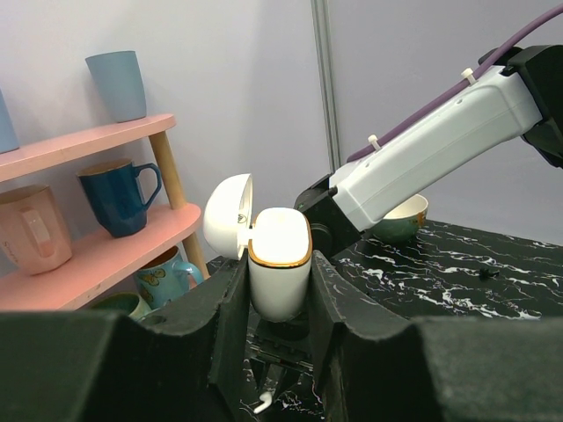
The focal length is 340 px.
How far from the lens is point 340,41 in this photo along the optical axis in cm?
90.4

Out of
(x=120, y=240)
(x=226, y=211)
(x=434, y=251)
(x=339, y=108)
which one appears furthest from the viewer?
(x=339, y=108)

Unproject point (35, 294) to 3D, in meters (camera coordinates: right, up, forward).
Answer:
(-0.309, -0.101, 0.424)

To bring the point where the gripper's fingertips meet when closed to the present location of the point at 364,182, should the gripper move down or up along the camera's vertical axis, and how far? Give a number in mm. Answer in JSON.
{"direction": "up", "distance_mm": 49}

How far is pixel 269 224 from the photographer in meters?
0.134

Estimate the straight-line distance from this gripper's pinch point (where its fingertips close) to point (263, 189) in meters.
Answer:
0.769

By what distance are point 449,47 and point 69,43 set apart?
73.1 centimetres

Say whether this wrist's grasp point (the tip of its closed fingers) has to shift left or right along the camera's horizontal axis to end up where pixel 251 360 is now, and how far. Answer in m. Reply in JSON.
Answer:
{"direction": "left", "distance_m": 0.038}

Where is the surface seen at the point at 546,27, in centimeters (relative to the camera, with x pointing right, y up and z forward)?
(46.9, 33.2, 60.5)

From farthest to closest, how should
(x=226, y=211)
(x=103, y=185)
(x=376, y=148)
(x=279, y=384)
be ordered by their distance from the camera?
(x=103, y=185), (x=279, y=384), (x=376, y=148), (x=226, y=211)

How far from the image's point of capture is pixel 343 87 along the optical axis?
37.53 inches

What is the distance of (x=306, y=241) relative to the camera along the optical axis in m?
0.124

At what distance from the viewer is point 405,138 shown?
0.304 metres

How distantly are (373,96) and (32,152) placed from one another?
76.7cm

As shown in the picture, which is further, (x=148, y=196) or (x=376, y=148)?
(x=148, y=196)

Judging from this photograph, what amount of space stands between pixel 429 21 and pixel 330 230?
65.1 centimetres

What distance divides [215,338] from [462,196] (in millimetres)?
892

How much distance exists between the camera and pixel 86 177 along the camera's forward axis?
0.494 metres

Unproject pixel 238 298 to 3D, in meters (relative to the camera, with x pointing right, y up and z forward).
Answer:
(-0.012, -0.024, 0.096)

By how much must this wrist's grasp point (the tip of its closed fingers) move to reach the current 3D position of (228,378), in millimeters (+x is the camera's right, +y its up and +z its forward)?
(-11, -19, -69)

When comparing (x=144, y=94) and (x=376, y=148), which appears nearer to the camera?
(x=376, y=148)

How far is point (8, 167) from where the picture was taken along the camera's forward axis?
13.38 inches

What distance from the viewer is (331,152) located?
1.054m

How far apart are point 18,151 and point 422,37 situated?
793mm

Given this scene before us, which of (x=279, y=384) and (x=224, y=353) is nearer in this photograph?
(x=224, y=353)

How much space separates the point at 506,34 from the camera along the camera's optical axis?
65.3 centimetres

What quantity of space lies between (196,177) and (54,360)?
0.759 m
